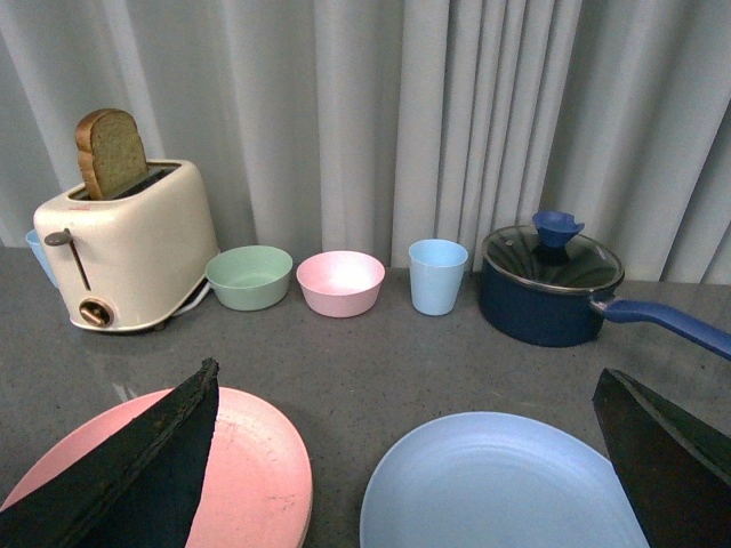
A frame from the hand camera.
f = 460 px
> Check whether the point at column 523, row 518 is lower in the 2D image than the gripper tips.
Yes.
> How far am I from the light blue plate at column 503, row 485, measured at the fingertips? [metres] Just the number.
0.336
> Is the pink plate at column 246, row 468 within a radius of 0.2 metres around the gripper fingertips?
No.
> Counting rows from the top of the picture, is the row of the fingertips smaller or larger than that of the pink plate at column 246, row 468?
Smaller.
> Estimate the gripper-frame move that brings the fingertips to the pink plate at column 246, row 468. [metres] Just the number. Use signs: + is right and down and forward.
-0.111, 0.265, 0.179
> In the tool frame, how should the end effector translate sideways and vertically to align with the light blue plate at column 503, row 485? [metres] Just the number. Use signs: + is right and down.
0.107, 0.271
